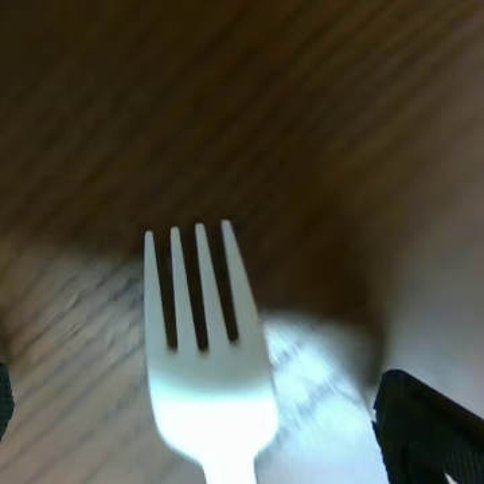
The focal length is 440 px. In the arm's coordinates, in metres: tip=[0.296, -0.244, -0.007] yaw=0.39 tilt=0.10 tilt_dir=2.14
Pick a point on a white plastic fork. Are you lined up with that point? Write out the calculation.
White plastic fork: at (210, 385)
Where the gripper would land: (188, 400)
Gap right in the picture ~ 0.004 m
Gap up in the picture ~ 0.007 m
Picture right, in the arm's axes = (cos(yaw), sin(yaw)) = (cos(0.39), sin(0.39)) = (0.925, 0.380)
Picture up, in the arm's axes = (-sin(yaw), cos(yaw)) = (-0.380, 0.925)
Move = gap right * picture right + gap up * picture up = 0.004 * (0.925, 0.380) + 0.007 * (-0.380, 0.925) = (0.001, 0.008) m
Goal = tip + move = (0.296, -0.244) + (0.001, 0.008) = (0.297, -0.236) m
Distance to move = sqrt(0.001**2 + 0.008**2) = 0.008 m
Lined up (within 0.02 m)? 0.008 < 0.02, so yes
